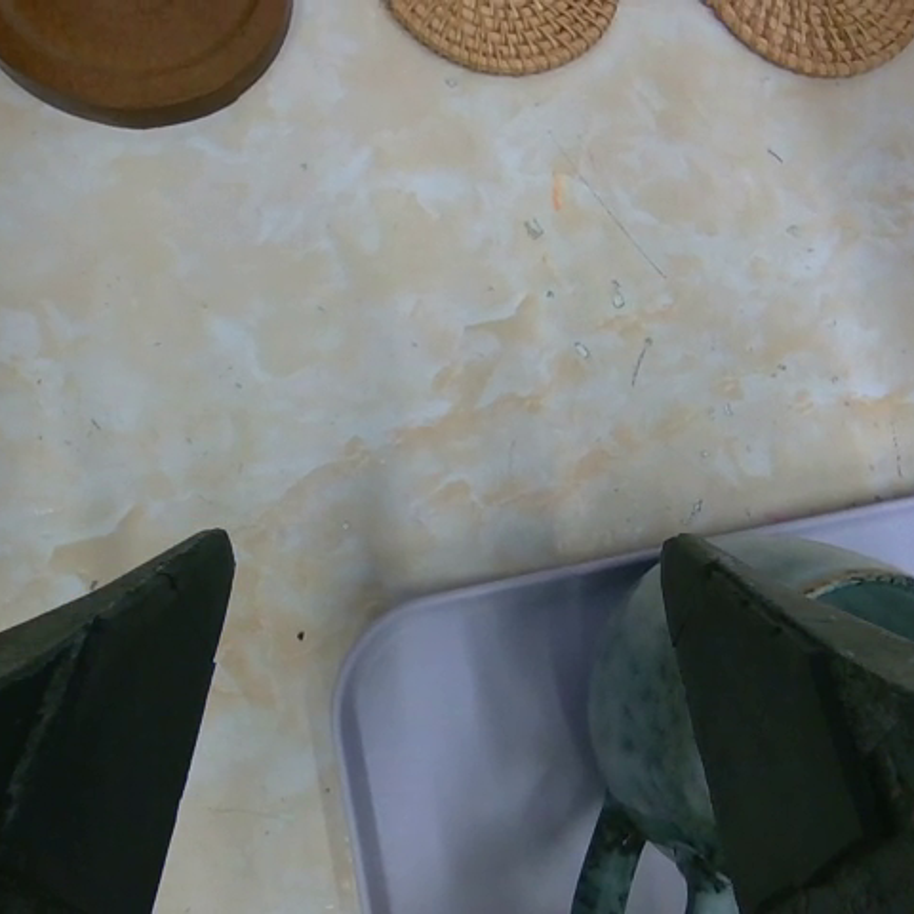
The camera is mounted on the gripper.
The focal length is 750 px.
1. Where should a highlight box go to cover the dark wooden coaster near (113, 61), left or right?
left
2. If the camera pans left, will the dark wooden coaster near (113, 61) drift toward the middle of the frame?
yes
